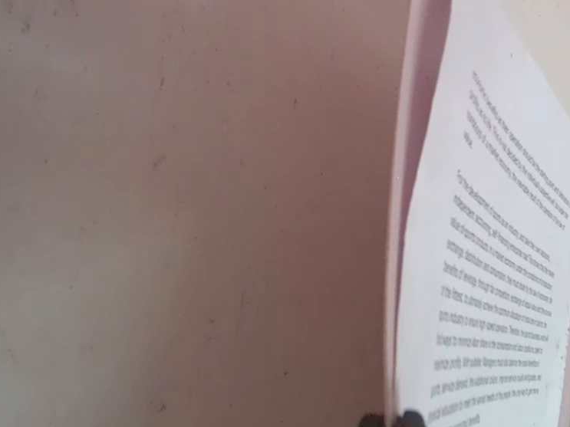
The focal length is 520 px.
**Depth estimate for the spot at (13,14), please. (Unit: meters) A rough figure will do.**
About 0.14 meters.

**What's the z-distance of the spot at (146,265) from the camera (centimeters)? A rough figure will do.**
About 16 centimeters.

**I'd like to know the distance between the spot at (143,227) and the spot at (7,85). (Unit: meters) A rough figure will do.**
About 0.05 meters.

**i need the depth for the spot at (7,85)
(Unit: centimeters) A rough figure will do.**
About 14 centimeters.

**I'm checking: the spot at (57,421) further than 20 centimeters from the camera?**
No.

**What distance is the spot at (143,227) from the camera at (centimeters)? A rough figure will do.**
About 16 centimeters.

